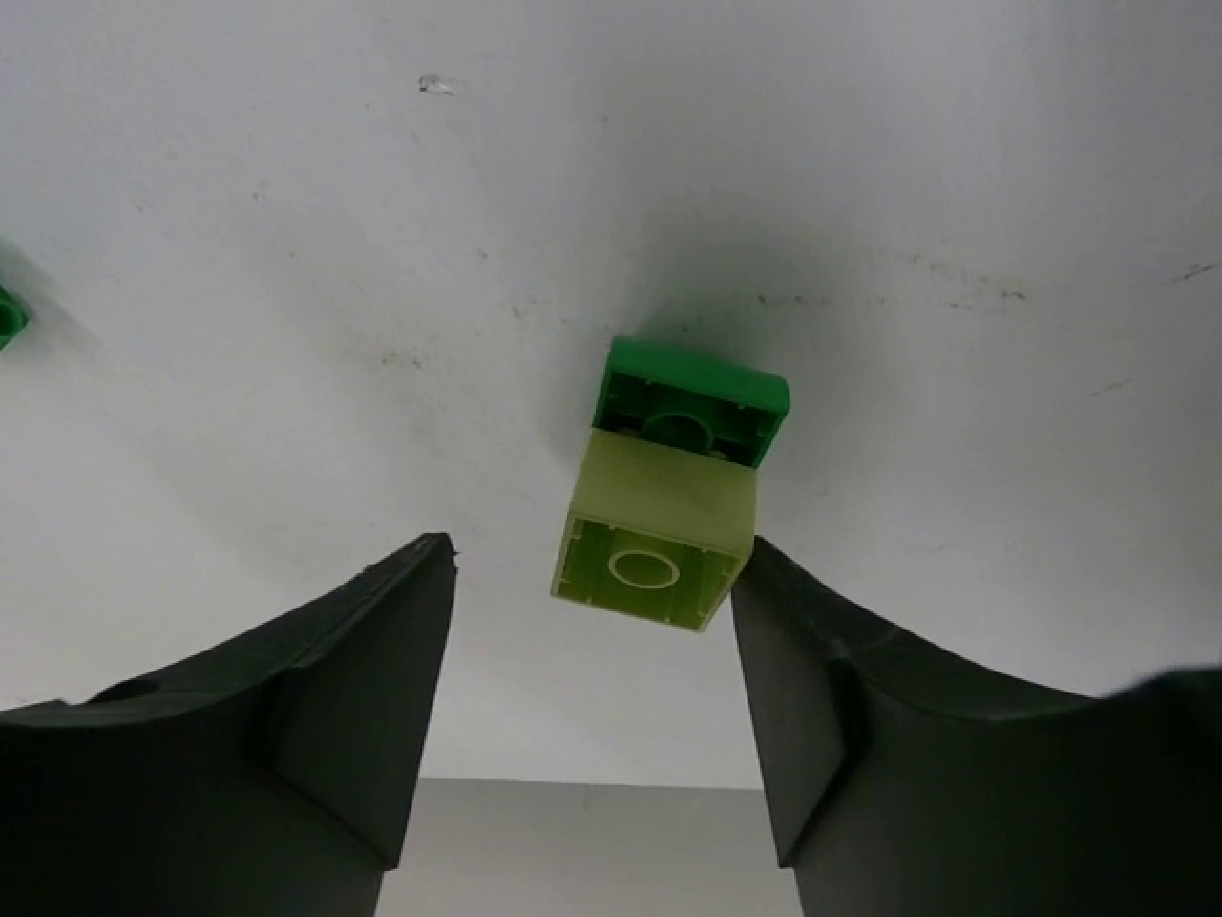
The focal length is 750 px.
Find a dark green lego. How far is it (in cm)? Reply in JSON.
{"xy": [669, 396], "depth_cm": 12.9}
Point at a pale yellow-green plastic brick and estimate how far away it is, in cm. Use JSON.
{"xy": [659, 526], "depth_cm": 12.0}
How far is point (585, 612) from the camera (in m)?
0.241
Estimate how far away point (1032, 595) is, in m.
0.192
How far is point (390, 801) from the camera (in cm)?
11.0
